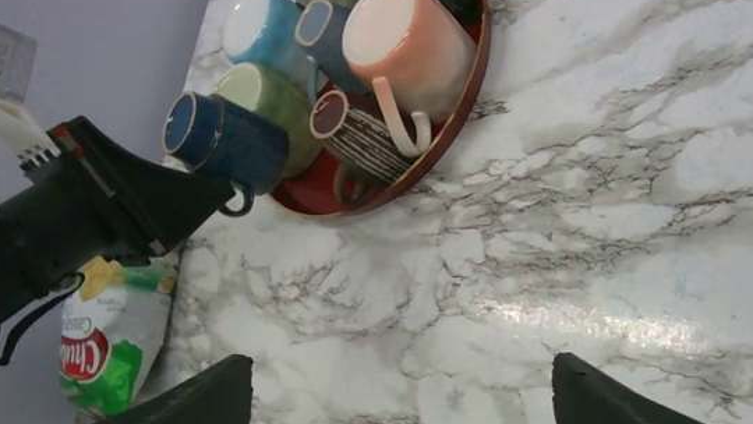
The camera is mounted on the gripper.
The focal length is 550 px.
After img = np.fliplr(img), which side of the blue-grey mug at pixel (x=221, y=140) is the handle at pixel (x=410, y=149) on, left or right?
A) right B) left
B

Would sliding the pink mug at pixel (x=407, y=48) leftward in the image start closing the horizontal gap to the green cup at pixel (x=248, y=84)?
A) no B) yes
B

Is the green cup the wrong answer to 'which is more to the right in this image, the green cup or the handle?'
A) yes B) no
A

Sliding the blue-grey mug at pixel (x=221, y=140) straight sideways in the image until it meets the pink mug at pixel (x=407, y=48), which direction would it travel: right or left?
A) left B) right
B

